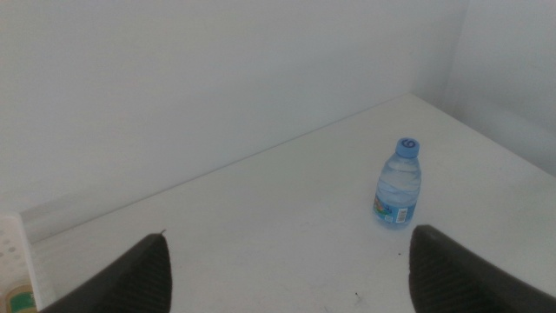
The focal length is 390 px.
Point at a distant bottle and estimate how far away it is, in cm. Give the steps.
Position in the image: (399, 184)
Edge pixels: (379, 176), (421, 185)
Apparent size = √((421 - 379)² + (185 - 176)²) = 43 px
Actual size ≈ 6.1 cm
Distance from the camera = focal length · actual size / apparent size = 390 · 6.1 / 43 = 55.3 cm
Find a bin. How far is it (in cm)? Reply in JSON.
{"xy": [13, 256], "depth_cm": 53.7}
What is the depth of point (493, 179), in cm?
70.1
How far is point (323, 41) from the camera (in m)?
0.745
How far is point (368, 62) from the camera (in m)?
0.844
